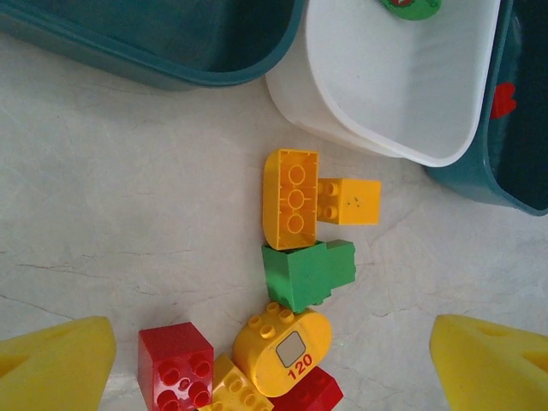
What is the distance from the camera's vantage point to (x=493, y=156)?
37.9 cm

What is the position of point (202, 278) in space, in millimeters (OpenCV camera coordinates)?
(-42, 46, 212)

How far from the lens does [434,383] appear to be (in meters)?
0.357

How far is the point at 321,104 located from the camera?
176 millimetres

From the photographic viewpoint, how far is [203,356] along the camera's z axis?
0.573ft

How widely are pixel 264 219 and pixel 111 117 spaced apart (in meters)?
0.109

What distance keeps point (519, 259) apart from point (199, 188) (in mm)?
448

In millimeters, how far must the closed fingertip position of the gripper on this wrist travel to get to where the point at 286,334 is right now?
126

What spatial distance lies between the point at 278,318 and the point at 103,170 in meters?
0.141

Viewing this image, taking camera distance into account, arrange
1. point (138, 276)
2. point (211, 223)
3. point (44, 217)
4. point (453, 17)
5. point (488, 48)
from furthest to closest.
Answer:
point (453, 17)
point (488, 48)
point (211, 223)
point (138, 276)
point (44, 217)

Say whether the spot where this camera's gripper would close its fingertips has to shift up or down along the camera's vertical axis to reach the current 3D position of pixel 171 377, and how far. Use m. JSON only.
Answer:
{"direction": "down", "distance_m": 0.049}

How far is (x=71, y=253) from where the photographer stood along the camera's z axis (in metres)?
0.174

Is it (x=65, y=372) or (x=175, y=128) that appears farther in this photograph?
(x=175, y=128)

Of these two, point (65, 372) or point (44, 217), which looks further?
point (44, 217)

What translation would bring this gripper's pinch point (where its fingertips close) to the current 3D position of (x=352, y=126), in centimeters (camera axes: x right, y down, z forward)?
(4.4, -7.9, 8.9)

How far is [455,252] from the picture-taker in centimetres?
35.9

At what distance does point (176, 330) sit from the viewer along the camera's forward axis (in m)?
0.198

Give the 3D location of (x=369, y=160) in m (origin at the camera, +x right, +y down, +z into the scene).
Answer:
(0.084, -0.039, 0.281)

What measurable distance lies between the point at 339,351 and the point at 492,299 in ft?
0.831

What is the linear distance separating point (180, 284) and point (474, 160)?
0.781 feet

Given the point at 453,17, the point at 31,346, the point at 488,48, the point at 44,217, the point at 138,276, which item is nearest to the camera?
the point at 31,346

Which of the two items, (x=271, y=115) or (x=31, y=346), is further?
(x=271, y=115)

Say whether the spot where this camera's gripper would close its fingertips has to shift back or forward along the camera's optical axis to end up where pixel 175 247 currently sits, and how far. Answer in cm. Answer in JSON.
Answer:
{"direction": "forward", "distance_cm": 10.9}

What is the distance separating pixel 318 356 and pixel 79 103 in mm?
208

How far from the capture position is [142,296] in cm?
19.4

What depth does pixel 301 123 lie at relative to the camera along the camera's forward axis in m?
0.220

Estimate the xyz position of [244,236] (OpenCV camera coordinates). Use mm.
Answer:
(-16, 20, 226)
